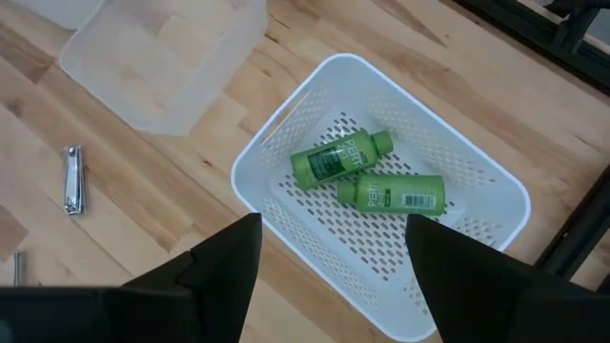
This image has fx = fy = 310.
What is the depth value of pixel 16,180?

Approximately 35.9 centimeters.

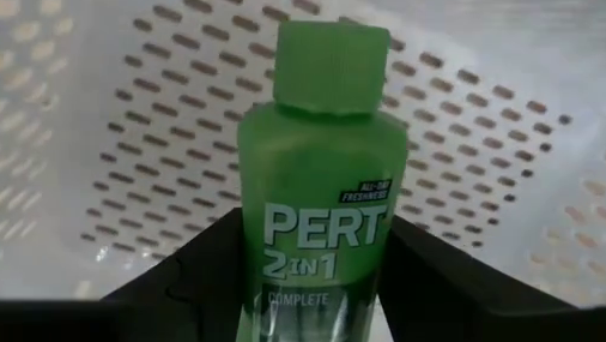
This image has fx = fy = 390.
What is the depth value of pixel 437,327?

Approximately 7.2 centimeters.

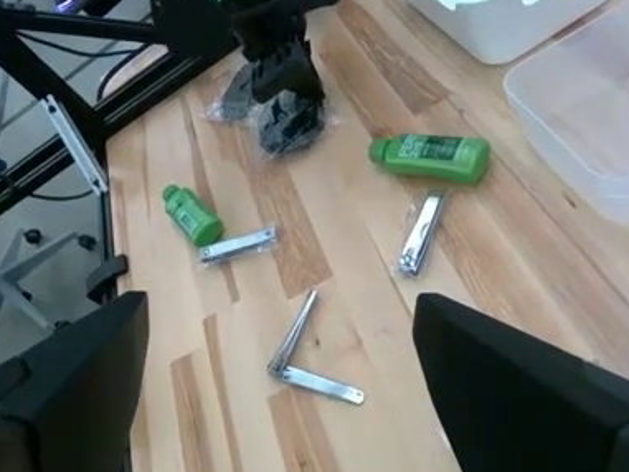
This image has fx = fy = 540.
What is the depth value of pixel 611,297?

Approximately 37.6 centimeters.

